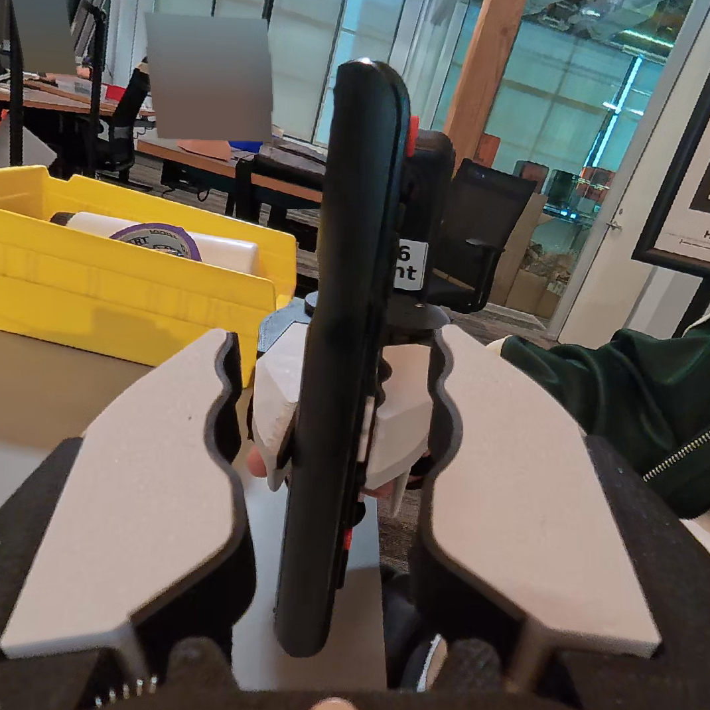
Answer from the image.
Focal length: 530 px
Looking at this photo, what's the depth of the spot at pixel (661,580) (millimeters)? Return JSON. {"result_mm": 68}
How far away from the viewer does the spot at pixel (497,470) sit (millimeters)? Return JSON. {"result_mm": 84}
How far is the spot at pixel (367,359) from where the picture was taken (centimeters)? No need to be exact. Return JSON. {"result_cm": 14}
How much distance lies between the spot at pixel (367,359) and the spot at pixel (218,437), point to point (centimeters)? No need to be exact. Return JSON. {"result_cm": 6}
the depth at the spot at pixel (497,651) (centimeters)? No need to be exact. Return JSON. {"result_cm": 7}
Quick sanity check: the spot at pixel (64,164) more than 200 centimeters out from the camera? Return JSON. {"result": true}
